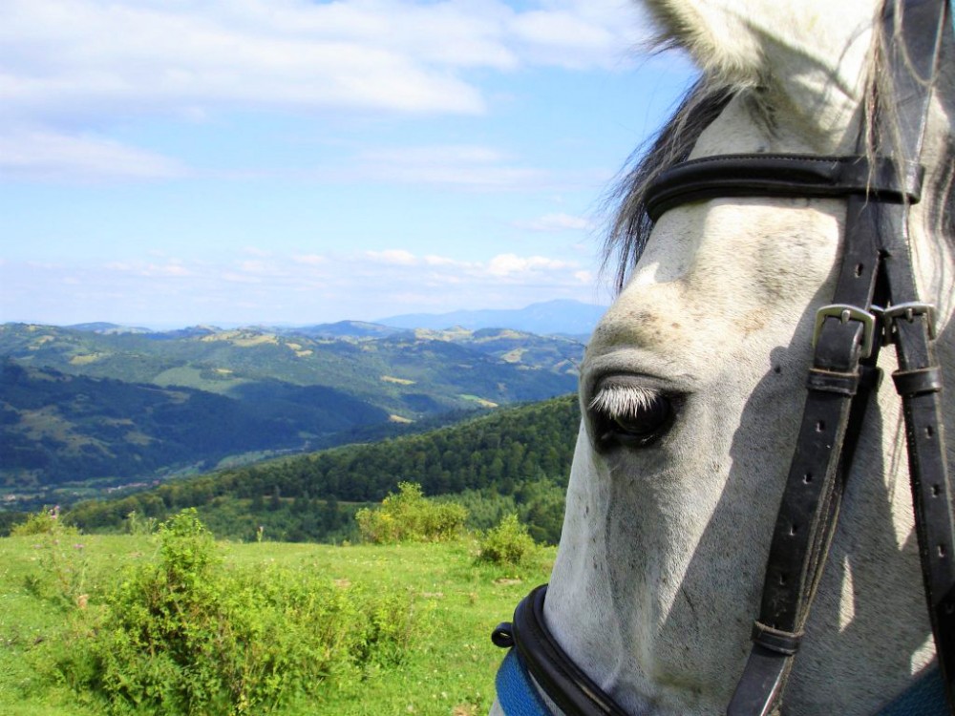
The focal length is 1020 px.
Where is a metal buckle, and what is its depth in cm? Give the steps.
Location: (909, 316)
Edges: (882, 319), (934, 314)
Size in pixels = sqrt((934 - 882)^2 + (319 - 314)^2) = 52 px
True size ≈ 2.8 cm
Distance from the camera = focal length * true size / size in pixels = 1020 * 2.8 / 52 = 54.9 cm
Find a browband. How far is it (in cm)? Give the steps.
Location: (781, 179)
Edges: (647, 188), (923, 175)
Size in pixels = sqrt((923 - 647)^2 + (188 - 175)^2) = 276 px
True size ≈ 16.5 cm
Distance from the camera = focal length * true size / size in pixels = 1020 * 16.5 / 276 = 61.0 cm
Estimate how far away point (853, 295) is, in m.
0.562
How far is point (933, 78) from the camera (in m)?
0.583
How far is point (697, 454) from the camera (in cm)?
60.0
